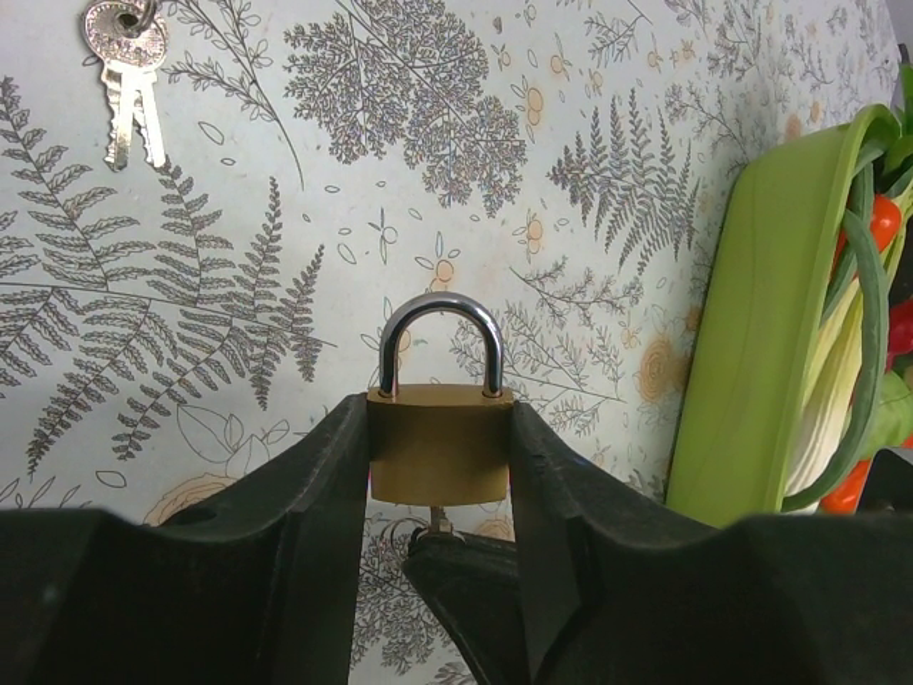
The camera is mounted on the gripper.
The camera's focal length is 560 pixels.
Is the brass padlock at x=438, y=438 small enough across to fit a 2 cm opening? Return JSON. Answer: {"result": false}
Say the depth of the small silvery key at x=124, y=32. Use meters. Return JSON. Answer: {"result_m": 0.151}
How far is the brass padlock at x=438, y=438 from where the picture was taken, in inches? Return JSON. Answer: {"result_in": 5.5}
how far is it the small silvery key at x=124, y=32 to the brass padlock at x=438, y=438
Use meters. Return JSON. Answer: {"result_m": 0.139}
